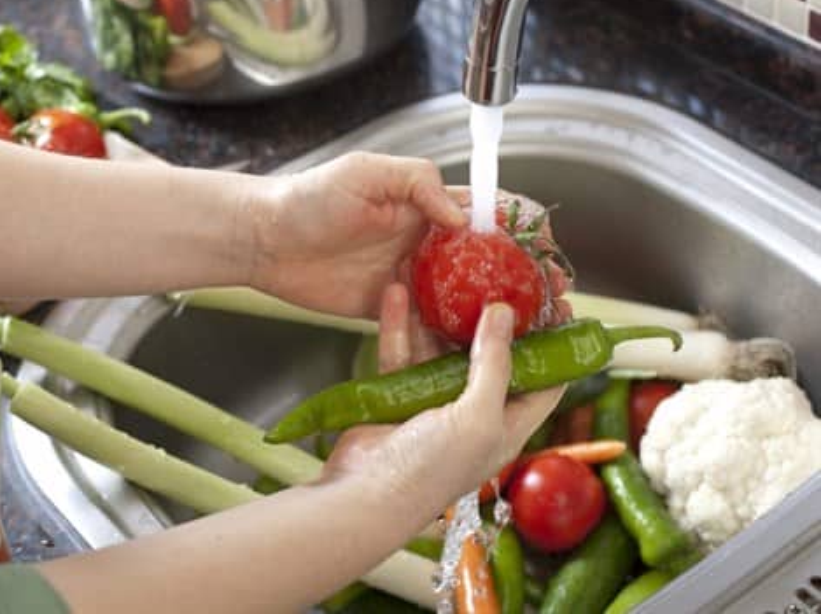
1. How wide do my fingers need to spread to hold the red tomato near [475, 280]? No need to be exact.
The red tomato near [475, 280] has a width of 7 cm.
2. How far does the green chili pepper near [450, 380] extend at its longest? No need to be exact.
The length of the green chili pepper near [450, 380] is about 21 cm.
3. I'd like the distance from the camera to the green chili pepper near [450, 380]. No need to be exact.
The green chili pepper near [450, 380] lies at roughly 110 cm from the camera.
